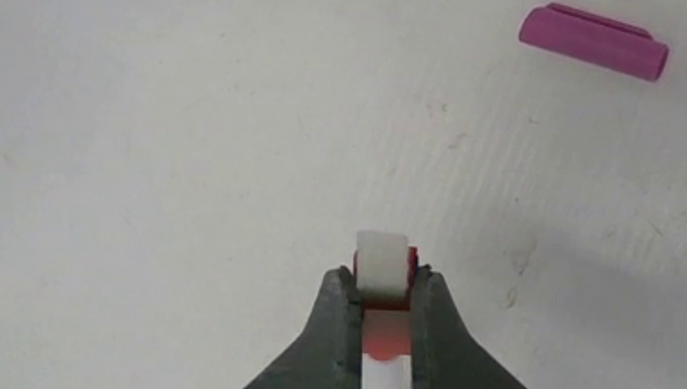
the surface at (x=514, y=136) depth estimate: 23.3 cm.
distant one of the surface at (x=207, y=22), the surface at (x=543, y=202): The surface at (x=207, y=22).
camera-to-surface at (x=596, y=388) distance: 21.7 cm.
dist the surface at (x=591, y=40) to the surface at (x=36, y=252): 24.0 cm.
